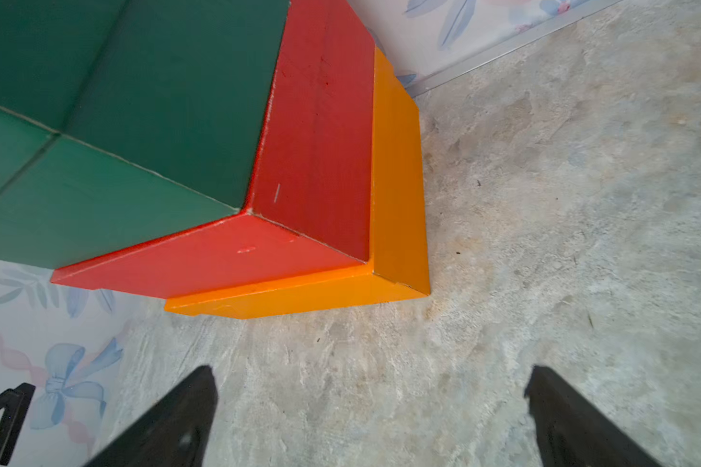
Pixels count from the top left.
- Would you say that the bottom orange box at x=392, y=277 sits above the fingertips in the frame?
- yes
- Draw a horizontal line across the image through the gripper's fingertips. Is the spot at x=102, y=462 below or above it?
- below
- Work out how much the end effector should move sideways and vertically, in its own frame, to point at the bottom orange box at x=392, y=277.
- right: 1 cm and down: 10 cm
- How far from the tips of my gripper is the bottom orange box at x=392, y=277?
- 19 cm
